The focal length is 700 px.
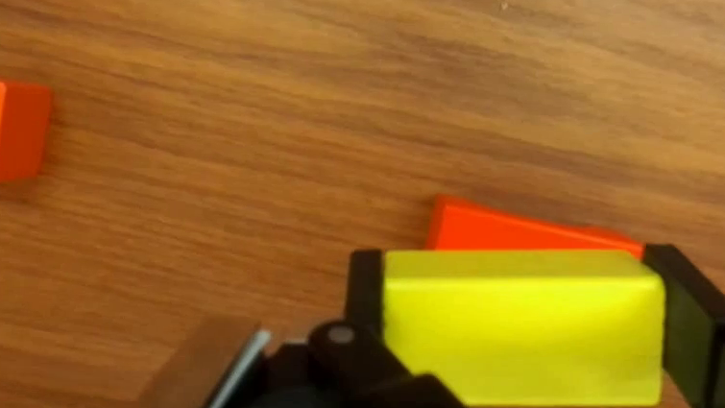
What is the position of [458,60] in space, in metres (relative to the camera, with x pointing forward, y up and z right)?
(0.232, 0.048, 0.032)

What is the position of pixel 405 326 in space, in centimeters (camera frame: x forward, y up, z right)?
(14.7, -2.6, 0.9)

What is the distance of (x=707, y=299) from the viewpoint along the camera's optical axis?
13.1 cm

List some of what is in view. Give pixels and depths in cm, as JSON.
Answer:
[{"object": "orange block", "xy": [525, 232], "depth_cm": 20.6}]

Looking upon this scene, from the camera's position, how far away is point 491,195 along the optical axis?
0.237m

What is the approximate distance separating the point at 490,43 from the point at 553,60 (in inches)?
0.86

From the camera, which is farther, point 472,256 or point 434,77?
point 434,77

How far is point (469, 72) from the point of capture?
232mm

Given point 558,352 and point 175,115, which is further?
point 175,115

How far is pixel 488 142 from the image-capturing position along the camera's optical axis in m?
0.235

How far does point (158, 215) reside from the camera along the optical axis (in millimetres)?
243

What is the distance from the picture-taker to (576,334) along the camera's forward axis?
0.476ft

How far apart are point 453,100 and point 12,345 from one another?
0.173m

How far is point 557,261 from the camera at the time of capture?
15.3 centimetres

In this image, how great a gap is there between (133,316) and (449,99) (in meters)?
0.131

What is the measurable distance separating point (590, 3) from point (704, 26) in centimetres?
3.9

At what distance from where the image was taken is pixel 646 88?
0.230 m
